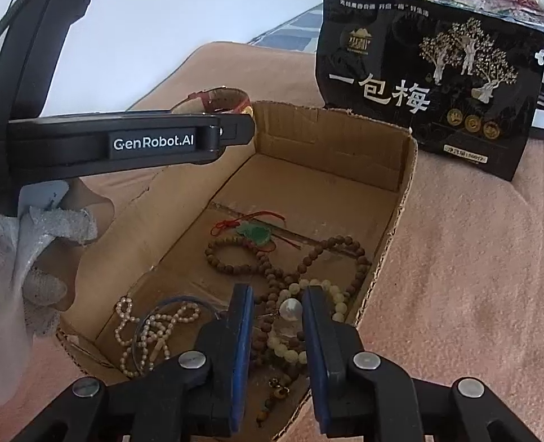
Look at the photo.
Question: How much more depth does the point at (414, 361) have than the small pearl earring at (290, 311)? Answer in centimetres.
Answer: 7.1 cm

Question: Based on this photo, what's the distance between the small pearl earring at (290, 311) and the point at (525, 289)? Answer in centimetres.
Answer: 20.8 cm

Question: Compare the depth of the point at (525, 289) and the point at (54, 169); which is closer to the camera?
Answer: The point at (54, 169)

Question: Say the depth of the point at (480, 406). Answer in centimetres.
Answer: 5.6 cm

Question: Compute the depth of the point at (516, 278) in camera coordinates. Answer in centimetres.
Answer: 22.0 cm

